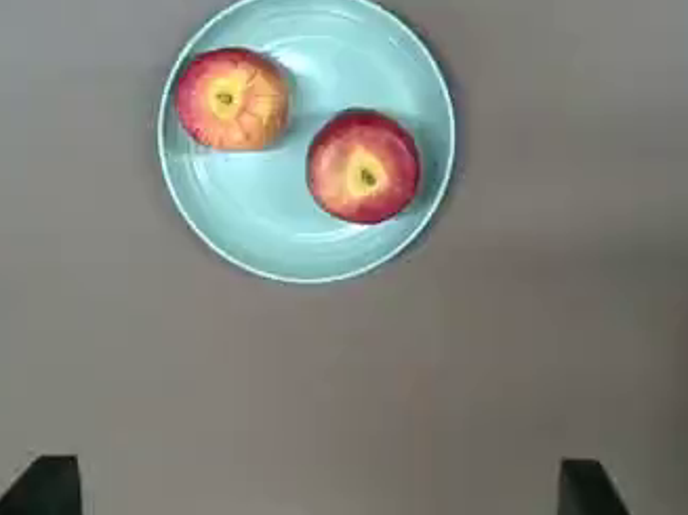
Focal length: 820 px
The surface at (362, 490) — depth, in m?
0.629 metres
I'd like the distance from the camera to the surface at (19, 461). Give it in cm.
63.6 centimetres
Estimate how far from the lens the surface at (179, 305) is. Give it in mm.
604 millimetres
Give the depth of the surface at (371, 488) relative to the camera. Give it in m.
0.629 metres
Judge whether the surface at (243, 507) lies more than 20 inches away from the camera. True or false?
true
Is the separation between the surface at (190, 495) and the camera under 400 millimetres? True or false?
false
